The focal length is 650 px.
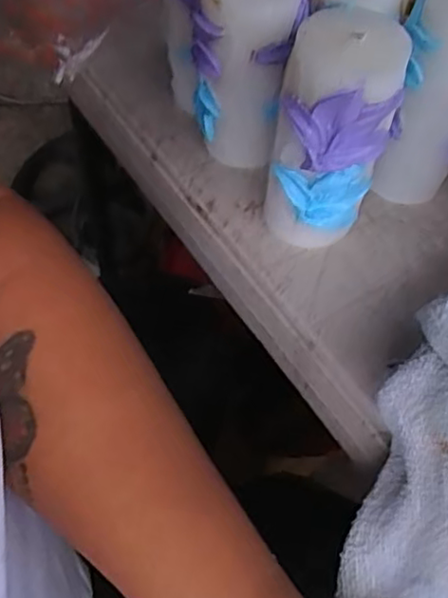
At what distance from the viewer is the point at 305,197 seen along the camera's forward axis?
302 millimetres

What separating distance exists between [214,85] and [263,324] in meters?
0.12

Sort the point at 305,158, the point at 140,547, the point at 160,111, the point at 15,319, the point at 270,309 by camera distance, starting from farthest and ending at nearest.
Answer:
1. the point at 160,111
2. the point at 270,309
3. the point at 305,158
4. the point at 15,319
5. the point at 140,547

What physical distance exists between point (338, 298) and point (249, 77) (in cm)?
11.5

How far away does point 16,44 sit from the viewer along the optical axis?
452 mm

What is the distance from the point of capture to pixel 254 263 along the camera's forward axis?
0.33m

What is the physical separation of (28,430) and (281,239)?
0.513 ft

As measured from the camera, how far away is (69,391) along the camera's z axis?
9.86 inches

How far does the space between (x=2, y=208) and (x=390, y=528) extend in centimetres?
20.4

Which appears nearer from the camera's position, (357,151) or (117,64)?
(357,151)

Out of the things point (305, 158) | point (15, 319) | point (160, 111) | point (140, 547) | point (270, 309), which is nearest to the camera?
point (140, 547)

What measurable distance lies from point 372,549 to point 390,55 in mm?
197

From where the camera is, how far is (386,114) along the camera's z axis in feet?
0.87

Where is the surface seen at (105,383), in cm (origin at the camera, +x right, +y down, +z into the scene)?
(-4.5, 3.2, 25.3)

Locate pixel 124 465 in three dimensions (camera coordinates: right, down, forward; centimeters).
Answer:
(-3.6, 6.1, 24.1)

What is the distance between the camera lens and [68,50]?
44.2 centimetres

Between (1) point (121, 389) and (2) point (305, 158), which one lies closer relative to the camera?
(1) point (121, 389)

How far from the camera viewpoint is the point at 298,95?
0.26 m

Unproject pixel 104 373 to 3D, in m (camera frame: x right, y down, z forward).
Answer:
(-0.046, 0.029, 0.254)

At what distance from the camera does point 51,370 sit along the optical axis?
0.827 feet

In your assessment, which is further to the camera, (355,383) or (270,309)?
(270,309)

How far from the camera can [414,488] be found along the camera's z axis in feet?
0.80

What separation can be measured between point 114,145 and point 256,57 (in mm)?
155
